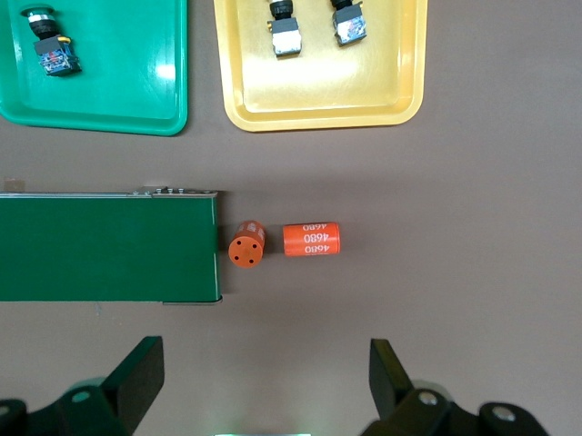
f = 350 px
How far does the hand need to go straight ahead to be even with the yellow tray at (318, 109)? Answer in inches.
About 13.8 in along the axis.
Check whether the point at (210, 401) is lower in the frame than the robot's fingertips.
Yes.
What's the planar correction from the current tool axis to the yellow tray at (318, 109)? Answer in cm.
Move 5.0 cm to the right and 17.5 cm up.
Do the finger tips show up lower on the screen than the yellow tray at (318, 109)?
Yes.
